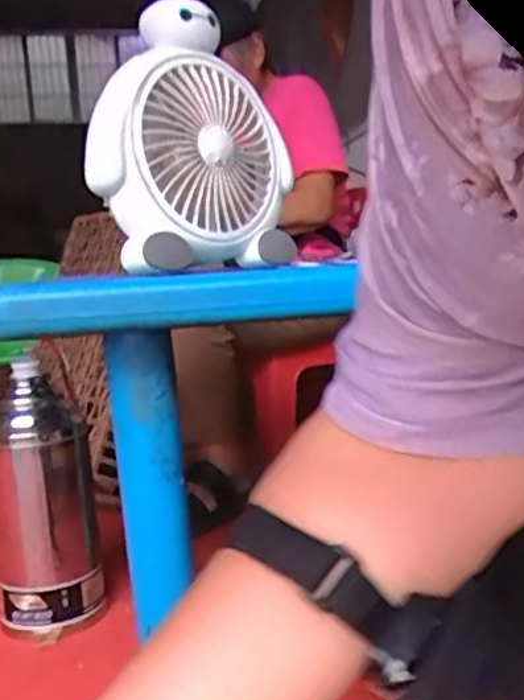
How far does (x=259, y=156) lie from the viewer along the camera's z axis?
34.88 inches

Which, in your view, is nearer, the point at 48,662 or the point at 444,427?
the point at 444,427

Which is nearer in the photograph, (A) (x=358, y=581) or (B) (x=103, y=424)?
(A) (x=358, y=581)

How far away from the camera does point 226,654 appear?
0.290m

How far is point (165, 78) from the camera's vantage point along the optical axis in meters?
0.785

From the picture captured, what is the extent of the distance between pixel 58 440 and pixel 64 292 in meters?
0.502

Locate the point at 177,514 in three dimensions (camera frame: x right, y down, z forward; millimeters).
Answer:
(-73, 143, 636)

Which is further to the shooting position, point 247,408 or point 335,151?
point 335,151

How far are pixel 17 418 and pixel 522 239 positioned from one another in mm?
865

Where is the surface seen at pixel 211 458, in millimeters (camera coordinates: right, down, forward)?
(-97, 210, 1420)

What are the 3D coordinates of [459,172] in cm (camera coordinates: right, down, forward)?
(6.3, -5.7, 24.1)

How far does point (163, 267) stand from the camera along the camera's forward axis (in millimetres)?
753

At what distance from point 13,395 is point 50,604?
291mm

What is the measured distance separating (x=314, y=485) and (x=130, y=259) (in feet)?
1.595

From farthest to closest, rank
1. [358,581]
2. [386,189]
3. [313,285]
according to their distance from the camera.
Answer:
[313,285] → [358,581] → [386,189]

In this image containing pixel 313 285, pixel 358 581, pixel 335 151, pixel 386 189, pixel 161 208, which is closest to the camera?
pixel 386 189

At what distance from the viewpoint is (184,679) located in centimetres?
28.5

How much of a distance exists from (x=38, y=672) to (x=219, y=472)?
57.3 cm

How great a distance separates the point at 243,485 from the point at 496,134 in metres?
1.308

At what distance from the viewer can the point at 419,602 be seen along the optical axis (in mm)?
311

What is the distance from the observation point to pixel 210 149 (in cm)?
79.9

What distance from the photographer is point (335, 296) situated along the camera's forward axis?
23.64 inches

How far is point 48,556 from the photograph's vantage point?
1.127 meters
